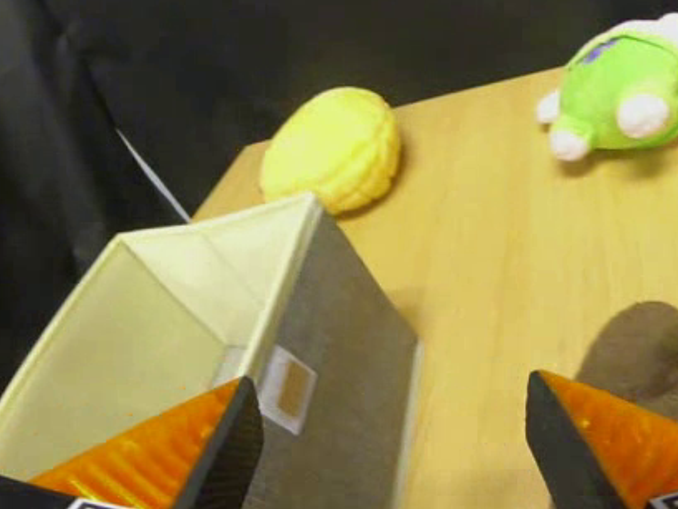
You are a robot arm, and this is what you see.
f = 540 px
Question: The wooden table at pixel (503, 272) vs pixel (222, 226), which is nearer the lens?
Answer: Pixel (222, 226)

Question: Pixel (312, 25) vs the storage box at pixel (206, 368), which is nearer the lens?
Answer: The storage box at pixel (206, 368)

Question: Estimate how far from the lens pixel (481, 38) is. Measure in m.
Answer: ~0.66 metres

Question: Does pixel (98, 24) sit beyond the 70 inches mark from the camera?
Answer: No

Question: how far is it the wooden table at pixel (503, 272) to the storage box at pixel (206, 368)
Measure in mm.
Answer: ~249 millimetres

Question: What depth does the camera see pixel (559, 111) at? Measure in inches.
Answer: ~17 inches

